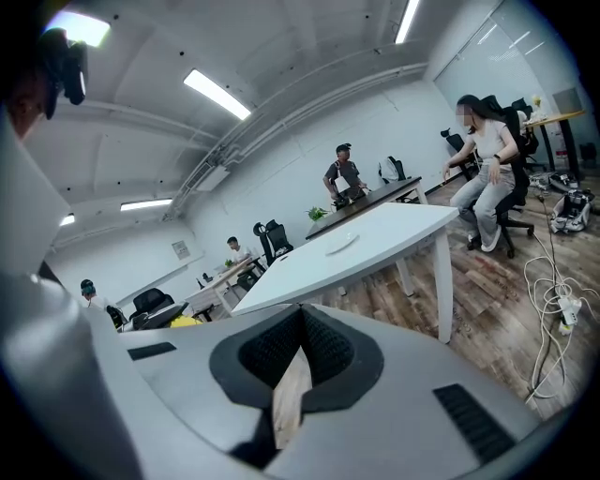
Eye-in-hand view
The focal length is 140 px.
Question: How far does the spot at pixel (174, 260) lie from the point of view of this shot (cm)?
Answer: 353.2 cm

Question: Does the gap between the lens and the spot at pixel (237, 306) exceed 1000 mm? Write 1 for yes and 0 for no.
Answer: 0

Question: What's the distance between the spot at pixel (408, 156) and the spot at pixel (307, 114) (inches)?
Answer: 94.0 in

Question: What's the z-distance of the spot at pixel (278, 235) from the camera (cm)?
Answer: 314.3 cm

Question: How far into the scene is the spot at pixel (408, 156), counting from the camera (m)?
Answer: 2.469 m

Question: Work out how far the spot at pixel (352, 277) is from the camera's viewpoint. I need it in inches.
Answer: 16.4 in

